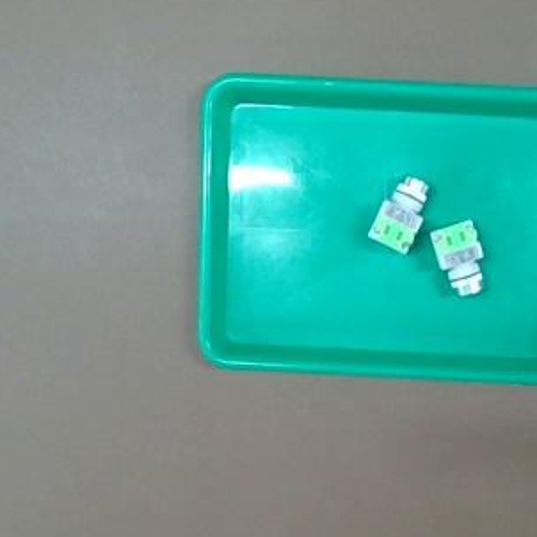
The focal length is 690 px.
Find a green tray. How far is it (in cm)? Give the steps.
Position in the image: (301, 153)
Opposite edges: (388, 373), (402, 82)
Apparent span = √((402 - 388)² + (373 - 82)²) = 291 px
Real span ≈ 25.0 cm
Distance from the camera = focal length · real span / apparent span = 690 · 25.0 / 291 = 59.3 cm
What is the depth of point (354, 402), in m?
0.649
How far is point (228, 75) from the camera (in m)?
0.580
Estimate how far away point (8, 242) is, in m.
0.625
